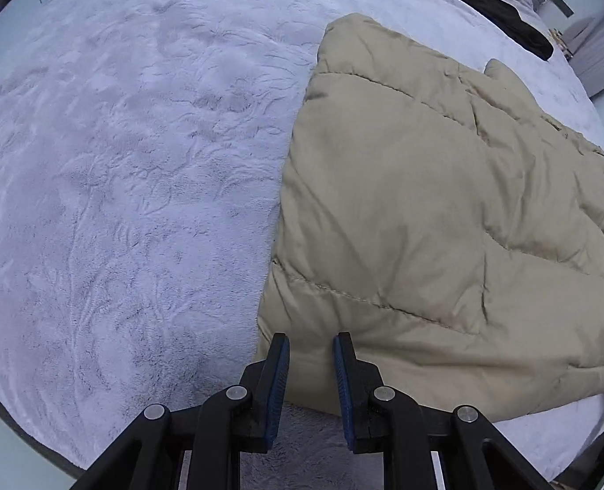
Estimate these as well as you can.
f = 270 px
(1) From the camera, how far is the spot at x=317, y=355 in centimetres?
Solution: 11.4
(2) Next: the beige quilted puffer jacket at x=443, y=218 or the lilac bed cover at x=112, y=191, which is closer to the camera?
Solution: beige quilted puffer jacket
(3) Tell me the distance from the viewpoint to the spot at x=448, y=428. [centimetres]
Solution: 5.8
(4) What is the distance between the beige quilted puffer jacket at x=443, y=218 and the lilac bed cover at x=112, y=191, measured point to point in centimetres?
Solution: 19.4
(5) is the spot at x=143, y=305 further away than 6.8 centimetres from cam
Reply YES or NO.
Solution: YES
(6) Estimate the camera's range to the spot at x=256, y=272. [centimetres]
Solution: 15.3
